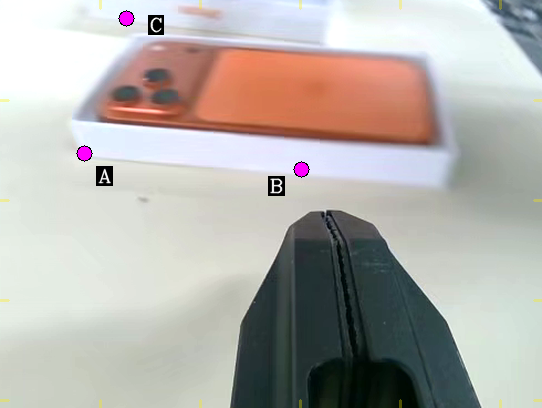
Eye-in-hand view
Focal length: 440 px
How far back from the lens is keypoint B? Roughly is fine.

188mm.

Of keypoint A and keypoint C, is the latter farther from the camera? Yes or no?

Yes.

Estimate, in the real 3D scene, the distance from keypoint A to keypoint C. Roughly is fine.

136mm.

